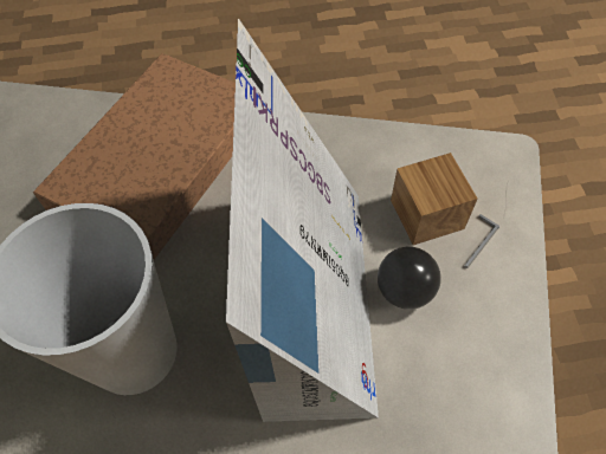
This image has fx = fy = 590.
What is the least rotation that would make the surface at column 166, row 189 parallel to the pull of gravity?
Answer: 90 degrees
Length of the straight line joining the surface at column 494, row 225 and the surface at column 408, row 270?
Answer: 94 millimeters
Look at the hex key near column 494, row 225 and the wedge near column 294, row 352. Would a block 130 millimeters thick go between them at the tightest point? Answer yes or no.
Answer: no
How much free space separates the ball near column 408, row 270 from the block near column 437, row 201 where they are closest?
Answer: 15 millimeters
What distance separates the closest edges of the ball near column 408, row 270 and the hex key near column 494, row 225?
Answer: 28 millimeters
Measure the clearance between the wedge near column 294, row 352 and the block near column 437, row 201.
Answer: 23 millimeters
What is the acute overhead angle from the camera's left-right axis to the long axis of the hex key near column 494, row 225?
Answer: 50 degrees
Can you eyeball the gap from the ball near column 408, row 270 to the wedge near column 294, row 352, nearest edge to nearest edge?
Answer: 11 millimeters
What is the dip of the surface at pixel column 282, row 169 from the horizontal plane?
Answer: 67 degrees
